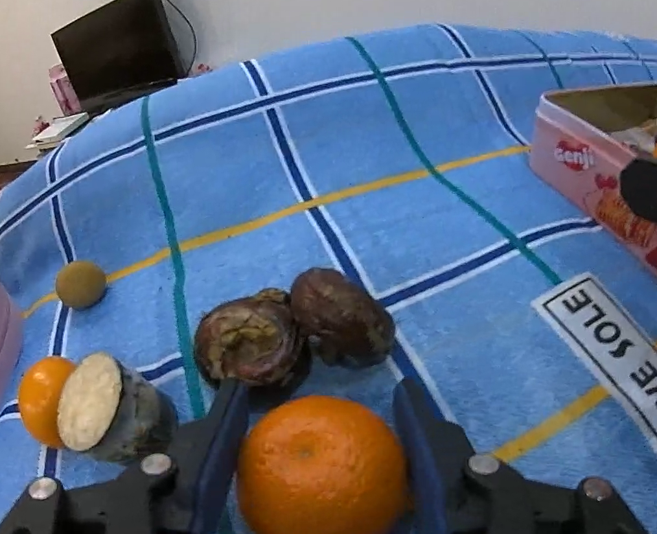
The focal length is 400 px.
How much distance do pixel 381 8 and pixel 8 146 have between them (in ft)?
10.83

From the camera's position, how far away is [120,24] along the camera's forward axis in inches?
50.04

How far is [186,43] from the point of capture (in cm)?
140.9

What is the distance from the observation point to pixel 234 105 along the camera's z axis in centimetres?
23.4

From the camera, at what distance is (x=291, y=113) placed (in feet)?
0.78

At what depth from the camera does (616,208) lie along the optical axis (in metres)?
0.17

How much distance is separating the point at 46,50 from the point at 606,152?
2.66 meters

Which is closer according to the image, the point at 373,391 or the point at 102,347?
the point at 373,391

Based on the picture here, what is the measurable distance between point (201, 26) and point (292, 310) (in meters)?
1.65

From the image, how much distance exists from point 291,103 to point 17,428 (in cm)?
24.2

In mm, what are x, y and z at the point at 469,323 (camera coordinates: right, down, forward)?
(55, 22, 148)

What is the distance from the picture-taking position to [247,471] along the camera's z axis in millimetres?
88

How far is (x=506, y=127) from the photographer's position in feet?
0.83

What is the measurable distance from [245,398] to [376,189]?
14.8 cm

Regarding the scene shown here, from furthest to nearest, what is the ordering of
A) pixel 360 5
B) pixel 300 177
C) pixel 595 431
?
pixel 360 5, pixel 300 177, pixel 595 431

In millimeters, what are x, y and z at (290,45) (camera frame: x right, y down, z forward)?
(-136, -827, 1305)

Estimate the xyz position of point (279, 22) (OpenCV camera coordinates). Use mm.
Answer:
(-174, -902, 1250)

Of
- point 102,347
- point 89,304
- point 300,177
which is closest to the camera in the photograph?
point 102,347

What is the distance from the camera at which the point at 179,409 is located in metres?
0.14

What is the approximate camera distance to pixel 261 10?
4.040 ft

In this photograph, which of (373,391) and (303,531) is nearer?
(303,531)

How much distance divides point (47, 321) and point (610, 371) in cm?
27.5
